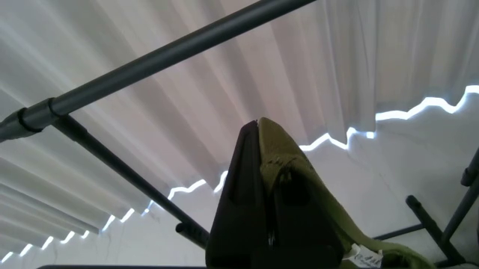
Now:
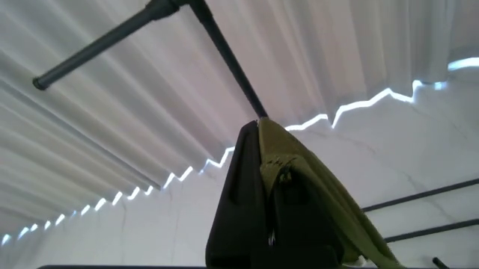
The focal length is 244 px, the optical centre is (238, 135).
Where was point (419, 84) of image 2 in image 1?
[354, 132]
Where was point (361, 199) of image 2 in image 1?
hidden
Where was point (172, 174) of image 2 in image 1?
[112, 216]
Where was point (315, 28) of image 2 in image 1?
[252, 80]
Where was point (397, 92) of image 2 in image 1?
[334, 138]
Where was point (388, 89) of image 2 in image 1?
[327, 134]
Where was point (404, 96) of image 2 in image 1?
[340, 142]
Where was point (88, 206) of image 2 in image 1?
[11, 253]
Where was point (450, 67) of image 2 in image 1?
[377, 118]
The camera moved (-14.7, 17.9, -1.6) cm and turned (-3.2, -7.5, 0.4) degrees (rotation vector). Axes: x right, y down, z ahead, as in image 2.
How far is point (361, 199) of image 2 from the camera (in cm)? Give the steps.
In image 1: hidden, so can't triangulate
Depth: about 114.9 cm
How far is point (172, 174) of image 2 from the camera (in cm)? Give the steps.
In image 1: (112, 216)
Lens distortion: small
Without the rotation = (112, 216) rotated by (3.2, 7.5, -0.4) degrees = (152, 198)
Shift in y = 198 - 174 = 24 px
Pixels from centre = 198 - 135 = 63 px
Depth = (focal length * move down - pixels from centre * move ahead) / shift = (244 * 17.9 - 63 * (-1.6)) / 24 = (4367.6 - (-100.8)) / 24 = 4468.4 / 24 = 186.2 cm
